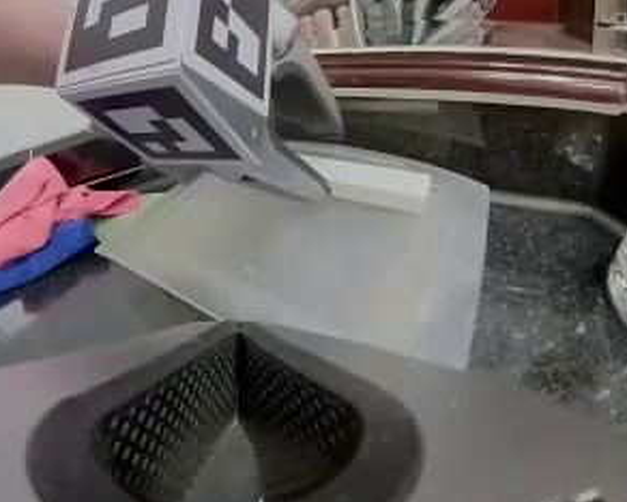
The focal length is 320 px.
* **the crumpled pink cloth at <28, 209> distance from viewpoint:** 25.8 centimeters
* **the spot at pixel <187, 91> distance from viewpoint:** 7.8 centimeters
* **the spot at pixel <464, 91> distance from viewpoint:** 23.3 centimeters
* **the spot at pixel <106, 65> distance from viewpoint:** 7.3 centimeters
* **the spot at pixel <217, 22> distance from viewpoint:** 7.9 centimeters
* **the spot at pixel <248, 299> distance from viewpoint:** 20.0 centimeters
